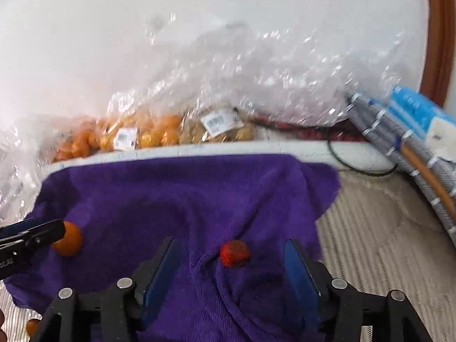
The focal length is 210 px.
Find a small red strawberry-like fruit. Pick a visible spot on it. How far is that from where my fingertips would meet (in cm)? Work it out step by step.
Where the fingertips would meet: pixel (233, 245), depth ≈ 12.9 cm
Small red strawberry-like fruit: pixel (234, 254), depth ≈ 16.4 cm
Ahead = object depth − fingertip depth = 16.4 − 12.9 = 3.5 cm
Right of the fingertips ≈ 0.1 cm
Down from the fingertips ≈ 1.7 cm
Total distance = √(ahead² + right² + down²) = √(3.5² + 0.1² + 1.7²) = 3.9 cm
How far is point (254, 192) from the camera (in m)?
0.214
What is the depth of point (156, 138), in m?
0.293
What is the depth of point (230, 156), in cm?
23.2
